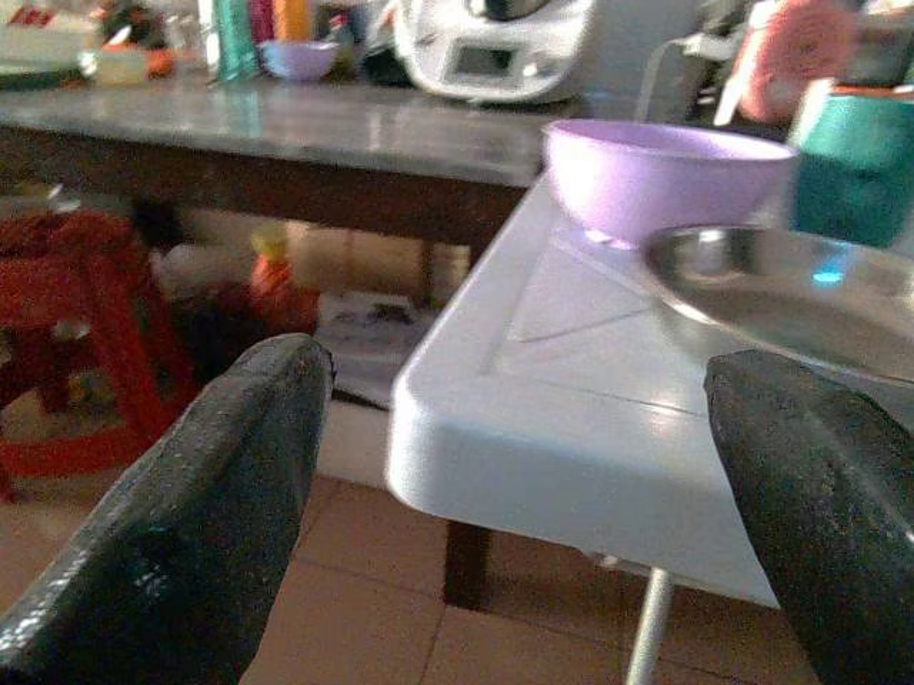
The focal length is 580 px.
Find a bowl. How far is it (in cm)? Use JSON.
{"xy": [296, 60], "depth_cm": 103.9}
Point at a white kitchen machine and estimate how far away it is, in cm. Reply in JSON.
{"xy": [480, 50], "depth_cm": 88.8}
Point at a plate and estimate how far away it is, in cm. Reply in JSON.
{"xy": [820, 300], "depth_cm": 27.0}
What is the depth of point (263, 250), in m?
1.279
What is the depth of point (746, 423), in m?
0.088
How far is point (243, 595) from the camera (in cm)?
6.8
